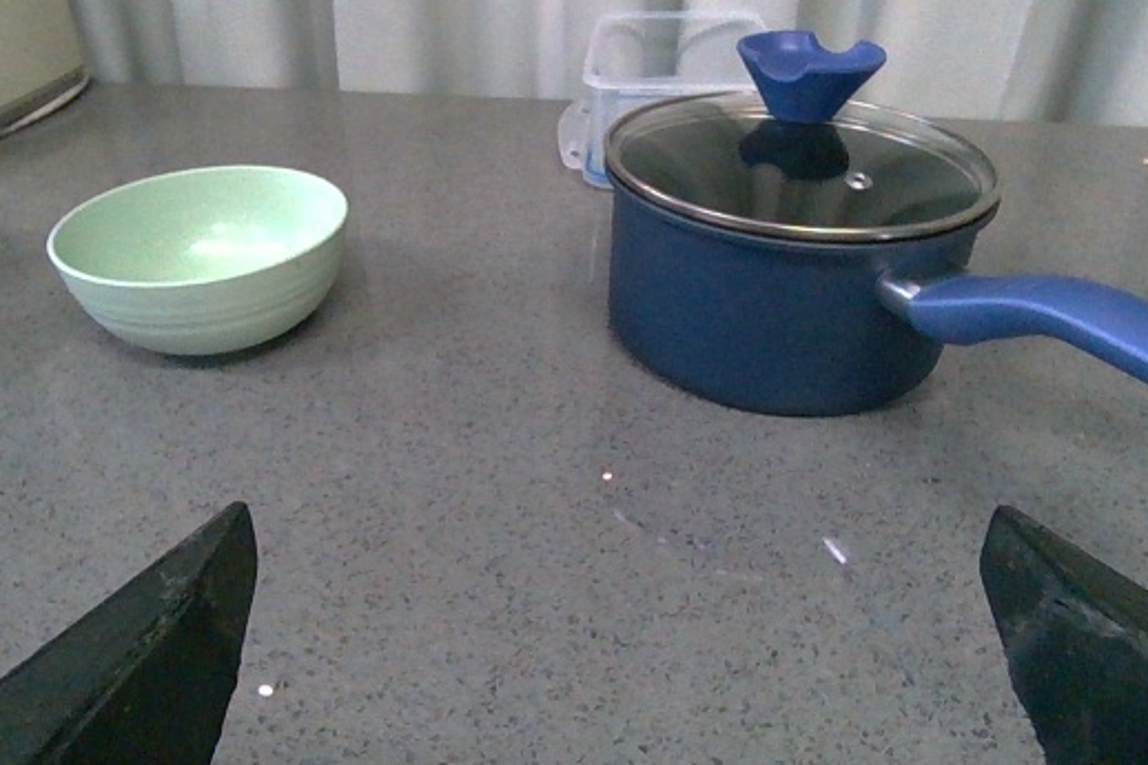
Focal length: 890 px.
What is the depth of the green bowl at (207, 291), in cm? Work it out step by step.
Physical size ~ 12.5 cm
Opposite edges: (52, 260), (340, 260)
Size in pixels = 340 - 52 = 288 px
Depth = focal length * physical size / size in pixels = 890 * 12.5 / 288 = 38.6 cm
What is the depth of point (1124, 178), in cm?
62.1
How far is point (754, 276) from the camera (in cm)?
34.3
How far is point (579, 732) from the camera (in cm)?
24.9
